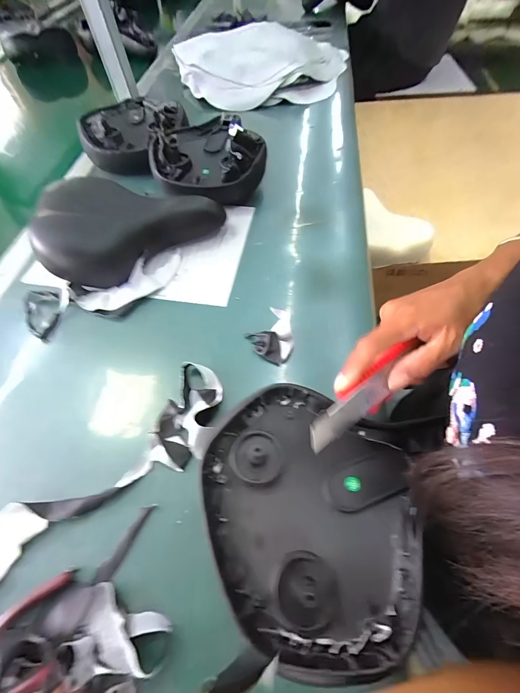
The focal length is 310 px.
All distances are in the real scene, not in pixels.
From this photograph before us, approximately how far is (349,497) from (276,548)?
2.59 inches

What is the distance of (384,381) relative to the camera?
0.828 feet

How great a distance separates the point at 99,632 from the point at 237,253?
16.85 inches

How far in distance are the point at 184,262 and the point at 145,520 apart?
12.82 inches

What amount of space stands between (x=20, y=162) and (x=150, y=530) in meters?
1.467

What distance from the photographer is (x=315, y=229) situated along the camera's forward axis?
0.461m

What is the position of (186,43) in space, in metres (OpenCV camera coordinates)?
(-0.187, -0.772, 0.795)

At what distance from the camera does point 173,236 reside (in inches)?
17.72

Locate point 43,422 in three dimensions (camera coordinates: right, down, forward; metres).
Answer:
(-0.238, 0.083, 0.342)

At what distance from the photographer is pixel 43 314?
40.0cm

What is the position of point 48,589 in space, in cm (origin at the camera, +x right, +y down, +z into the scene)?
(-16.6, 19.1, 24.5)

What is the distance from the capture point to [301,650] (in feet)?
0.620

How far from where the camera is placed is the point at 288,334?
1.179ft

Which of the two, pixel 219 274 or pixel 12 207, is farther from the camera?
pixel 12 207

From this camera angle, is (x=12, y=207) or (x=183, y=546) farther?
(x=12, y=207)

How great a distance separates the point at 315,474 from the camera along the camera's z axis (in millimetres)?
248

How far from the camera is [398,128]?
109.3 cm

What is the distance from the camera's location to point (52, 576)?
256 millimetres

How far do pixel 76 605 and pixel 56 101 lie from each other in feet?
4.301

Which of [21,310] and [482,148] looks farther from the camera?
[482,148]

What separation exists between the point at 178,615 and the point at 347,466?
0.571 feet

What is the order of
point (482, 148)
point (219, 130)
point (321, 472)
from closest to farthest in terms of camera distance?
point (321, 472), point (219, 130), point (482, 148)

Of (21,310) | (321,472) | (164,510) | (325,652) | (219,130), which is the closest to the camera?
(325,652)
